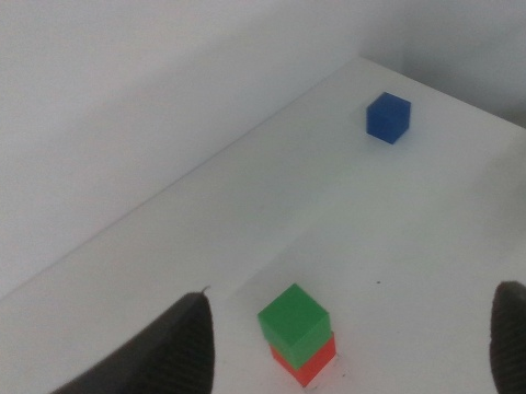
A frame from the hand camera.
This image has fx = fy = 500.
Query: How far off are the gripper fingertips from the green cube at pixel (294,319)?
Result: Around 36.9 cm to the green cube at pixel (294,319).
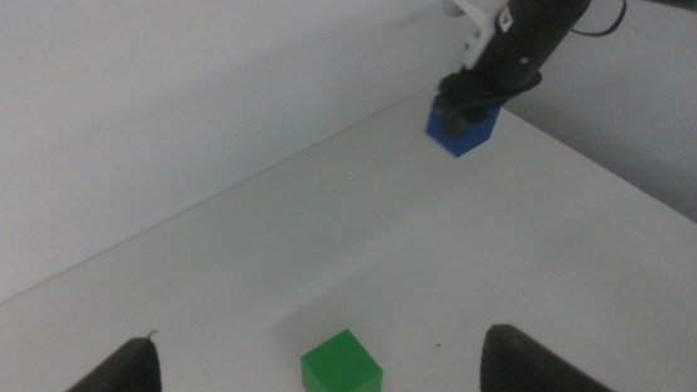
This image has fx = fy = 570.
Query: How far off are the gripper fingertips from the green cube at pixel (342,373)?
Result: Around 36.6 cm to the green cube at pixel (342,373).
